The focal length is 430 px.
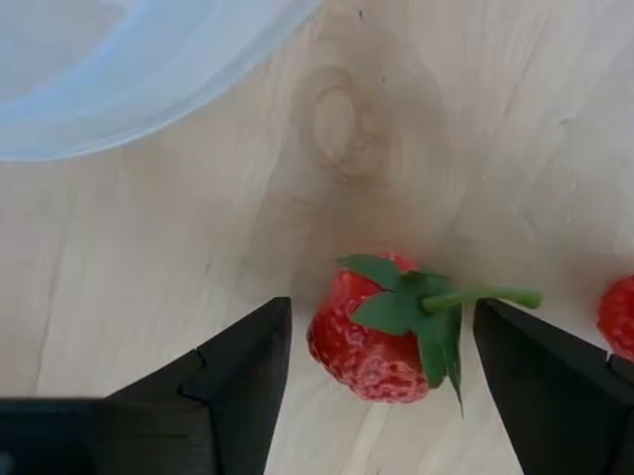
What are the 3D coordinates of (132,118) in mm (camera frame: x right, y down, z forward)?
(-46, -30, 108)

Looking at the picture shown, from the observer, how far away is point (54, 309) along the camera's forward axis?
0.124m

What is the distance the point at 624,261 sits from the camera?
0.100 metres

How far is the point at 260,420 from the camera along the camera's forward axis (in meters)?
0.076

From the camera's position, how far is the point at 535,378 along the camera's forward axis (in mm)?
67

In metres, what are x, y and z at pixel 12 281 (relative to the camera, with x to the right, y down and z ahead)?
(-0.087, 0.013, 0.124)

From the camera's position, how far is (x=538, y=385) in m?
0.066

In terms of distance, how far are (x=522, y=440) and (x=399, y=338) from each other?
0.030m

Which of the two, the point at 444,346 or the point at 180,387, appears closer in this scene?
the point at 180,387

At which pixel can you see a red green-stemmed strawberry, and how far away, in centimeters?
[373, 334], 9.1 centimeters

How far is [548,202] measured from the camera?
9.9 cm

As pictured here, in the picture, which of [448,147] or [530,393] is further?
[448,147]

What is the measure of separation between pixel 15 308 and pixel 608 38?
6.59 inches

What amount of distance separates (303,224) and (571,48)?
73 mm

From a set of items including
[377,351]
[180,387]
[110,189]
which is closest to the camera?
[180,387]

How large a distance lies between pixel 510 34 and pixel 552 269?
56mm

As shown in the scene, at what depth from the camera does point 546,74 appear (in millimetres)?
93

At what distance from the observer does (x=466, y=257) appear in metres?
0.105
